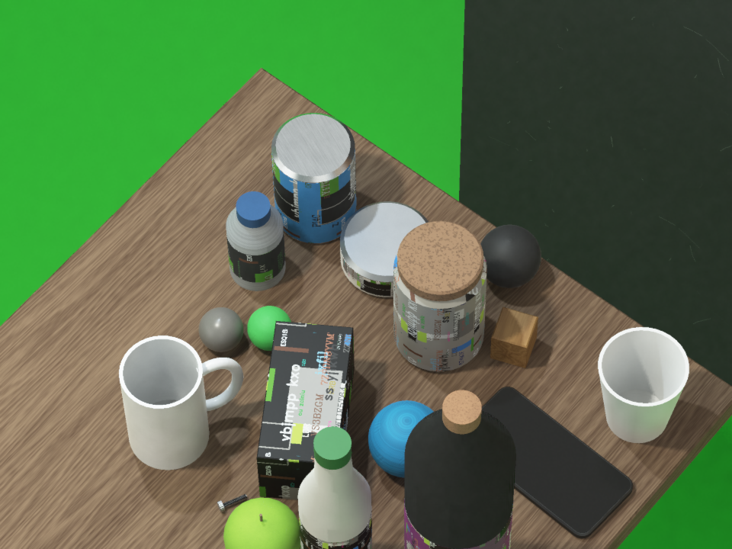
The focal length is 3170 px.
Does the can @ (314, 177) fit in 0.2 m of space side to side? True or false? True.
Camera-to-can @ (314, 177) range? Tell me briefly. Depth: 2.78 m.
